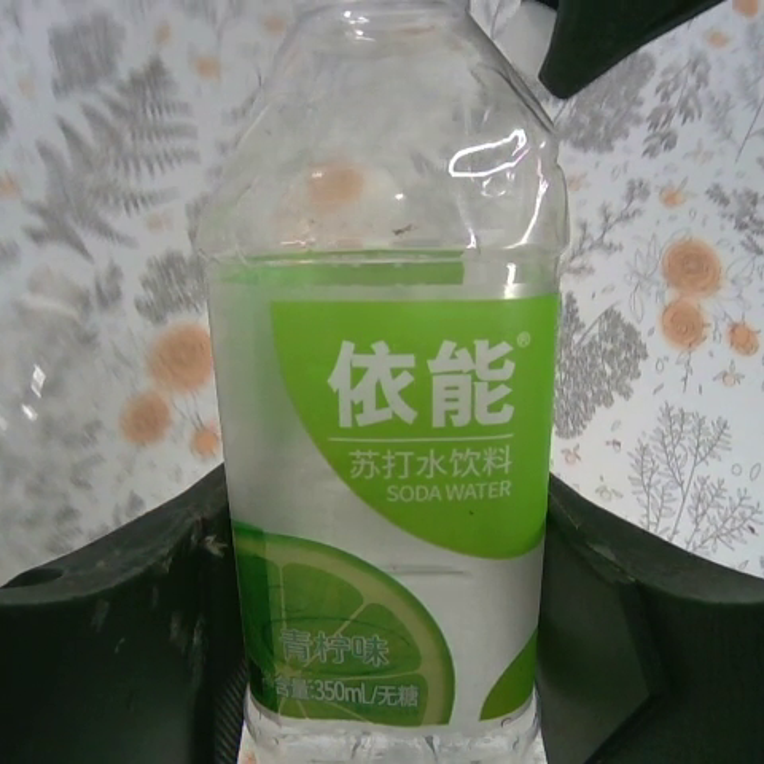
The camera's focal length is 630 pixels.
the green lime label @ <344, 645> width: 3 centimeters
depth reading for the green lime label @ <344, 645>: 10 centimeters
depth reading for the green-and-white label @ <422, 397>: 9 centimeters
